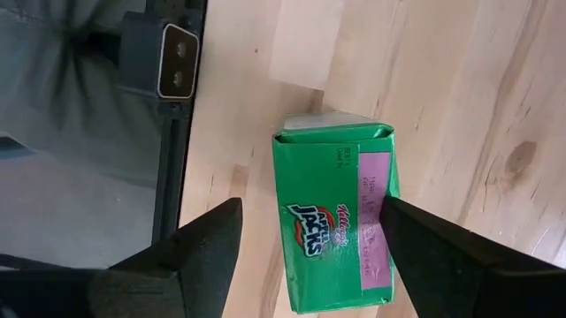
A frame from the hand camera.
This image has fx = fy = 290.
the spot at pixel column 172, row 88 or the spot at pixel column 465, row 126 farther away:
The spot at pixel column 465, row 126.
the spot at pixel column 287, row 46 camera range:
20 cm.
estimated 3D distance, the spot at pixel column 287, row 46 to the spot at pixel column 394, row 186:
14 cm.
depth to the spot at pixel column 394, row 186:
11 cm.
